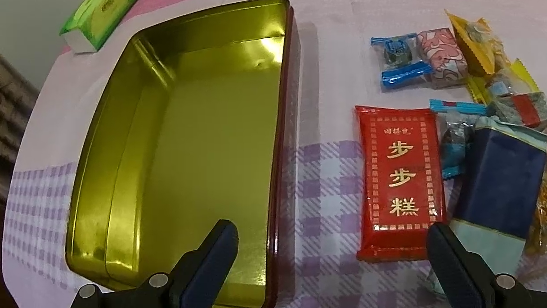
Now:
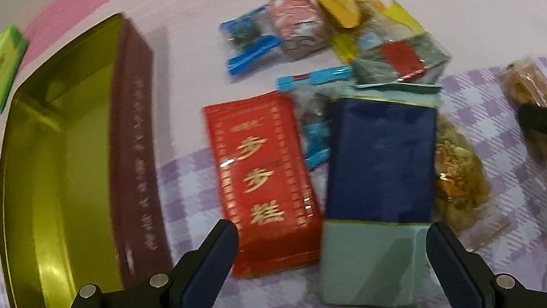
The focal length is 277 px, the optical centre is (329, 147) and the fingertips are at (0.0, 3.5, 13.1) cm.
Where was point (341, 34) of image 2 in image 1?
[474, 77]
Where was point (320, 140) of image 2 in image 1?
[456, 158]
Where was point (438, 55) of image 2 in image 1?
out of view
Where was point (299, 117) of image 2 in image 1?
[441, 135]
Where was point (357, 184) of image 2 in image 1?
[485, 198]
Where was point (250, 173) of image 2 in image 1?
[396, 171]
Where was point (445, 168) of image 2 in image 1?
[541, 201]
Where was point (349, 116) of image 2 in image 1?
[490, 144]
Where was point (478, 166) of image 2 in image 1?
out of view
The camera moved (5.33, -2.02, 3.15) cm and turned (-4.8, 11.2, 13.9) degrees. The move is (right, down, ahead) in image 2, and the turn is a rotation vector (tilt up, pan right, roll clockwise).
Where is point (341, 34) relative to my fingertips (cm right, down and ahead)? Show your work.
In image 1: (474, 77)
Lens distortion: too large to triangulate
Estimated depth ≈ 18.1 cm
Right of the camera ≈ 0.8 cm
Down from the camera ≈ -7.8 cm
From the fingertips = (right, down, depth) − fingertips = (0.8, -7.8, 18.1) − (0.0, 3.5, 13.1) = (0.8, -11.3, 5.0) cm
Between the fingers? no
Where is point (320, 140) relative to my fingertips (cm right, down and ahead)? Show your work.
In image 1: (456, 158)
Lens distortion: too large to triangulate
Estimated depth ≈ 15.3 cm
Right of the camera = (x − centre x) × depth / focal length = (320 − 329) × 15.3 / 277 = -0.5 cm
Down from the camera = (y − centre y) × depth / focal length = (140 − 147) × 15.3 / 277 = -0.4 cm
From the fingertips = (right, down, depth) − fingertips = (-0.5, -0.4, 15.3) − (0.0, 3.5, 13.1) = (-0.5, -3.9, 2.2) cm
Between the fingers? no
